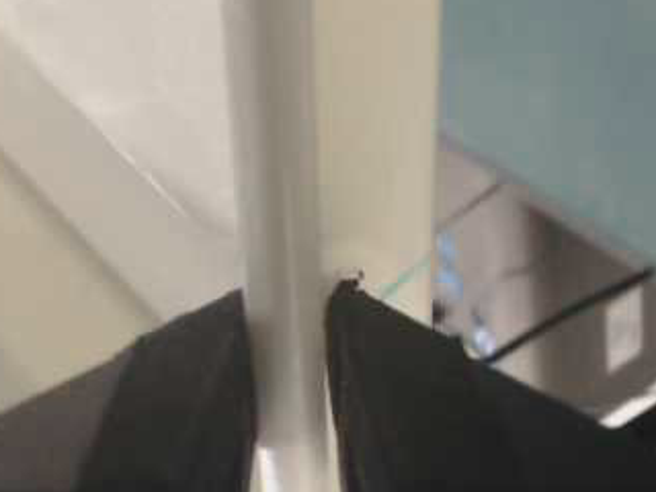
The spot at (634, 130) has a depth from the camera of 23in.
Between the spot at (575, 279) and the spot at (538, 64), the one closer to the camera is the spot at (538, 64).
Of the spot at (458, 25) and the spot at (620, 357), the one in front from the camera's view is the spot at (458, 25).
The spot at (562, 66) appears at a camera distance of 24in.
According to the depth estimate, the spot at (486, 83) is 27in from the camera.
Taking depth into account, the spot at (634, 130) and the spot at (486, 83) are 4in apart.
